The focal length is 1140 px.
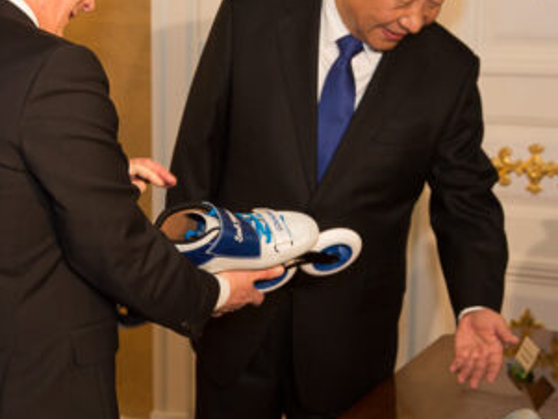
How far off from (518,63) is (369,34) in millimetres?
1211

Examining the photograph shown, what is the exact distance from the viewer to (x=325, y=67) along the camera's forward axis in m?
2.47

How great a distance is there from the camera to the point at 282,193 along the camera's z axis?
241 centimetres

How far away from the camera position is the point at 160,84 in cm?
392

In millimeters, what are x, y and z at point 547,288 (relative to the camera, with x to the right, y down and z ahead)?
(803, 239, 3575)

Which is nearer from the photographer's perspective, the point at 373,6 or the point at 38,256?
the point at 38,256

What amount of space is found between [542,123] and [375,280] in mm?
1254

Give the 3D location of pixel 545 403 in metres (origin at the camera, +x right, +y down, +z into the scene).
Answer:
(0.51, 0.37, 2.27)

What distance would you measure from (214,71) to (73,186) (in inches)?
38.2

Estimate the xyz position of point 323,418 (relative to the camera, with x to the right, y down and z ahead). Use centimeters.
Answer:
(9, 45, 246)

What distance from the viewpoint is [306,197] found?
7.83 feet

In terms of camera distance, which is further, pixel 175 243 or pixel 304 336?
pixel 304 336

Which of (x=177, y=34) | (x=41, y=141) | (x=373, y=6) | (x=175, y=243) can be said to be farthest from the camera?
(x=177, y=34)

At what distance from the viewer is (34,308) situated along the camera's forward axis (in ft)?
5.26

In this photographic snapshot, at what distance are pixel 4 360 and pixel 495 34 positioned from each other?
231 cm

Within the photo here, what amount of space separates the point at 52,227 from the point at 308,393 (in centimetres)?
97

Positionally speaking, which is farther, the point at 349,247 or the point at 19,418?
the point at 349,247

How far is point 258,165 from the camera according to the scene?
243 centimetres

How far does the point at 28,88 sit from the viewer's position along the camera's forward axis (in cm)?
153

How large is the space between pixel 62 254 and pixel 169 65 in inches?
91.8

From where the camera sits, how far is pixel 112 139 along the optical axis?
163 centimetres

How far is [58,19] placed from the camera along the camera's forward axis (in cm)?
172

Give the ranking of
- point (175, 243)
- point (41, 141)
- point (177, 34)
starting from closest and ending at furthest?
point (41, 141), point (175, 243), point (177, 34)
